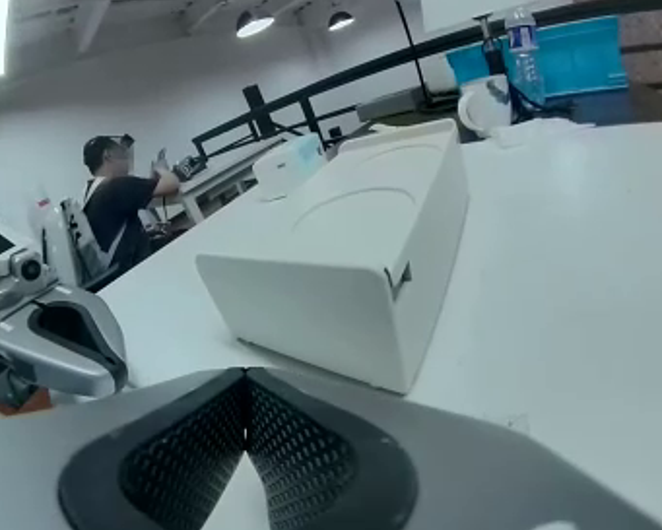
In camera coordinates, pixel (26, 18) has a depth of 1.4 meters.
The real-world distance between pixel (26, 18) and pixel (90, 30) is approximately 0.8 meters.
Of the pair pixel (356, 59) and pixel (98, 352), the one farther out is pixel (356, 59).
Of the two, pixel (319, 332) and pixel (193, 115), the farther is pixel (193, 115).
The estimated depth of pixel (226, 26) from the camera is 3.9 meters.
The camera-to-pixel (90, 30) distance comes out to 2.1 meters.
